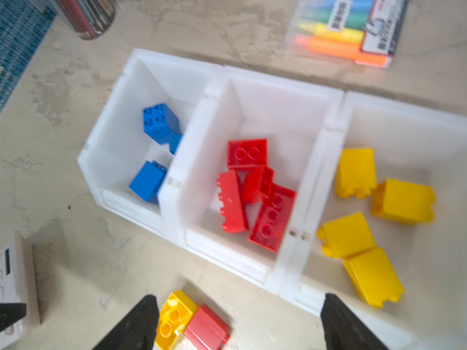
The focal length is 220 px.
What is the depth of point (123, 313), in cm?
26.9
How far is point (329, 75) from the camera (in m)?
0.284
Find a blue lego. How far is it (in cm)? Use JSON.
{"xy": [146, 183], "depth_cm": 26.5}
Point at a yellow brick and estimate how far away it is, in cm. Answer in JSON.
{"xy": [178, 310], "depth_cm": 23.5}
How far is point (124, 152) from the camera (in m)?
0.281
